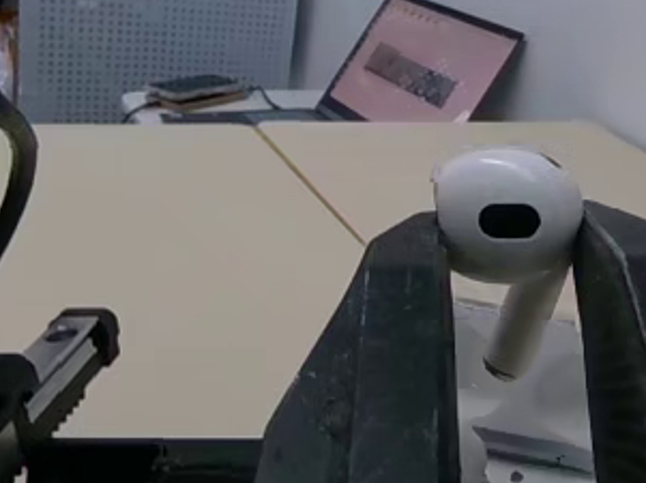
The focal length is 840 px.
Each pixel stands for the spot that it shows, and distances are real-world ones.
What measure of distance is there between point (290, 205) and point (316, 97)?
744 millimetres

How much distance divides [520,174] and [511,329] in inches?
1.08

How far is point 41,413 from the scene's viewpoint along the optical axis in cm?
16.0

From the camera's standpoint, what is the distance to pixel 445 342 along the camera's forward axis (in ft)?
0.23

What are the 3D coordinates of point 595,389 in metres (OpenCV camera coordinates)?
(0.027, 0.014, 0.081)

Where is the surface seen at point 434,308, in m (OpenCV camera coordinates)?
(0.010, 0.006, 0.075)

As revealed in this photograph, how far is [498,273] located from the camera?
9.8 centimetres

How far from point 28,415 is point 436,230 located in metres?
0.09

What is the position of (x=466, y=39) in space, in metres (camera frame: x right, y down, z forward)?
(0.179, -0.252, 1.021)

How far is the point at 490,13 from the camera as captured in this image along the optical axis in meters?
1.00

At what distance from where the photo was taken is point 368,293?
0.08 metres

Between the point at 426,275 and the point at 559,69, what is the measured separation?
88.1 cm

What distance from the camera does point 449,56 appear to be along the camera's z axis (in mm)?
1036

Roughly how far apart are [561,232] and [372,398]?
37mm

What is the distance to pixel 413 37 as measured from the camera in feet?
3.64

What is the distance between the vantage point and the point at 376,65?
1156 millimetres

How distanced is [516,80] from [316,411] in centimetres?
94.8

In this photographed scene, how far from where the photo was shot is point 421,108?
104.6cm
